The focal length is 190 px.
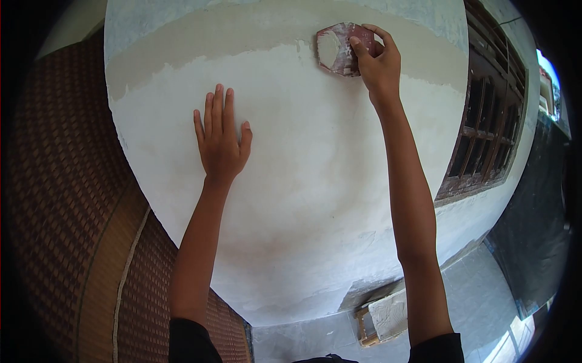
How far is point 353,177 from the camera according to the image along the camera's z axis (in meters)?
0.43

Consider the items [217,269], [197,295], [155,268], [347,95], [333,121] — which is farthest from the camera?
[217,269]

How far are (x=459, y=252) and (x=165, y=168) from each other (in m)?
2.30

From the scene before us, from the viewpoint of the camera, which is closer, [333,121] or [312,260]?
[333,121]

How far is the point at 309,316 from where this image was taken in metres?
1.17

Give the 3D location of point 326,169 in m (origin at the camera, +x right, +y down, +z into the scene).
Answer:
(0.079, -0.036, 0.404)

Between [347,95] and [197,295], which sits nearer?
[197,295]

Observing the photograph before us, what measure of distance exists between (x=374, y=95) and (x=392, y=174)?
123mm

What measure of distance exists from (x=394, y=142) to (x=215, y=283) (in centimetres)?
80.5

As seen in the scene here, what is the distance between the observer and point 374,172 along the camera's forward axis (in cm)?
42.4

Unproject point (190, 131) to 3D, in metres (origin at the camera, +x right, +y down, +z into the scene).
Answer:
(-0.184, -0.101, 0.297)

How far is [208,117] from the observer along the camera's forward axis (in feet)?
0.92

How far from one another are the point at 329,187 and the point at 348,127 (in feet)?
0.48

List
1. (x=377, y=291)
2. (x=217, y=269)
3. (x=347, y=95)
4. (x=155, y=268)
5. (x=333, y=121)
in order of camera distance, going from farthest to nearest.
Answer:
(x=377, y=291)
(x=217, y=269)
(x=155, y=268)
(x=333, y=121)
(x=347, y=95)

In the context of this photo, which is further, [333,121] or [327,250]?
[327,250]

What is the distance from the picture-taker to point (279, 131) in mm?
339

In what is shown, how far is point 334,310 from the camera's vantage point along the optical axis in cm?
115.8

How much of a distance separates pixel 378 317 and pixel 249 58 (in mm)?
1331

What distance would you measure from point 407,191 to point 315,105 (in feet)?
0.71

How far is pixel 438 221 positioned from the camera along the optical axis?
2.096 feet

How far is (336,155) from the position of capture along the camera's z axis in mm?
386

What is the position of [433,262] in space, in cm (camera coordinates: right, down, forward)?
(22.8, 12.1, 21.2)

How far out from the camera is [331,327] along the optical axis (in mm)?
1165
